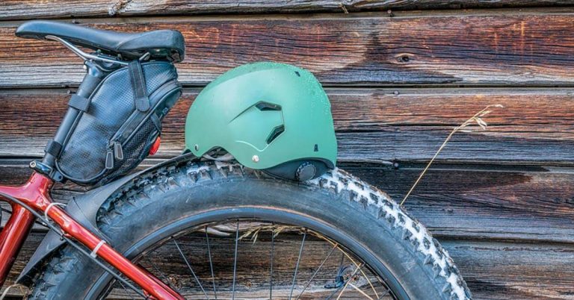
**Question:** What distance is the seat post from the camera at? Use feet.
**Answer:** 4.2

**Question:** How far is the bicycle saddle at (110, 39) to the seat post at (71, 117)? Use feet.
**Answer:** 0.5

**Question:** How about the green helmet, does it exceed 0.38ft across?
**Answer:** yes

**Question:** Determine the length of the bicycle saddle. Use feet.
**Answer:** 0.9

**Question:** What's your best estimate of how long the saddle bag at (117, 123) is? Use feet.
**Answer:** 0.8

